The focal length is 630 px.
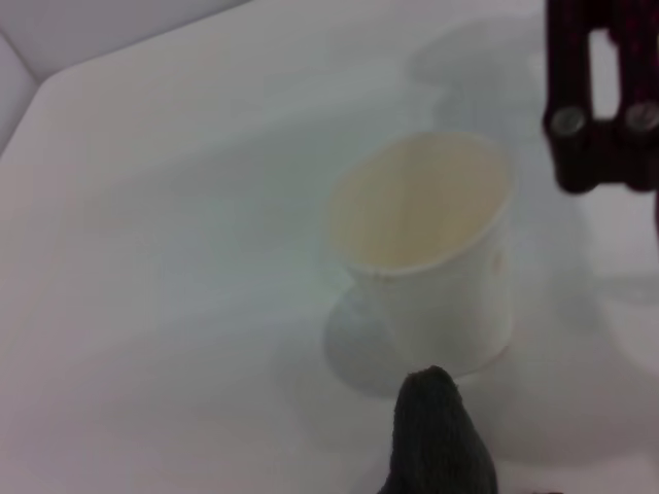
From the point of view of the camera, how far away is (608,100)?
35.6 cm

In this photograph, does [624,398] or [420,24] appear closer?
[624,398]

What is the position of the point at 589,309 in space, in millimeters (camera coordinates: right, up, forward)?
(114, -26, 270)

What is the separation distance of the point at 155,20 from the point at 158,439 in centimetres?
46.7

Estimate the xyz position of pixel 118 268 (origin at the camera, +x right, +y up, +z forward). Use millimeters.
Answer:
(-127, -12, 394)

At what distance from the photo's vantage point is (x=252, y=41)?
559mm

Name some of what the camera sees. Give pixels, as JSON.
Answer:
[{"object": "rag", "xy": [439, 438]}, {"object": "translucent whitish cup", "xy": [427, 252]}]

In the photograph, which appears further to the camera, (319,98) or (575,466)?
(319,98)

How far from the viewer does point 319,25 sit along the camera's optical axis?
539 millimetres

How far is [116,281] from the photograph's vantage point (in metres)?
0.386

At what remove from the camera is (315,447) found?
26.5 centimetres

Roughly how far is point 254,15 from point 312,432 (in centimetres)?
44.5

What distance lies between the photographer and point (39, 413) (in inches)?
13.00

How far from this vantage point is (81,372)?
341 mm

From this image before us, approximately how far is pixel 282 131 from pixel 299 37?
0.442 ft

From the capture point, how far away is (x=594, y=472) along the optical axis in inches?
8.83

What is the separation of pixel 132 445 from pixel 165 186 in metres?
0.200

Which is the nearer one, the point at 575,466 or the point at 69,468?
the point at 575,466
